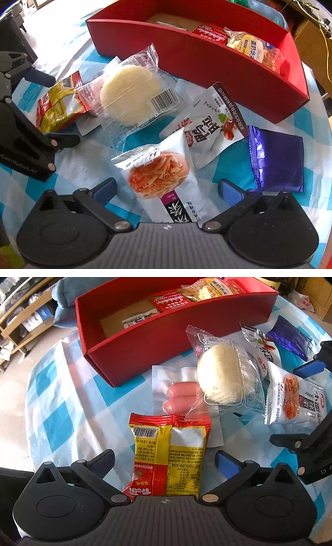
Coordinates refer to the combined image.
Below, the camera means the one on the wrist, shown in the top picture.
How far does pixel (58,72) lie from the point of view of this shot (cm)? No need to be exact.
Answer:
19 cm
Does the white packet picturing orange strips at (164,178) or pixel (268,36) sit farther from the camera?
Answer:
Pixel (268,36)
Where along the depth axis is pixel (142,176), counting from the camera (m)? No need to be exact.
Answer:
0.13 m
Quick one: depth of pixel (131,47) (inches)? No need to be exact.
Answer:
6 in
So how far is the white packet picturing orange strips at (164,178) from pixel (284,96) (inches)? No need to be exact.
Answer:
6 in
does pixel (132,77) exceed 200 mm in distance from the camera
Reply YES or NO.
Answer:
NO
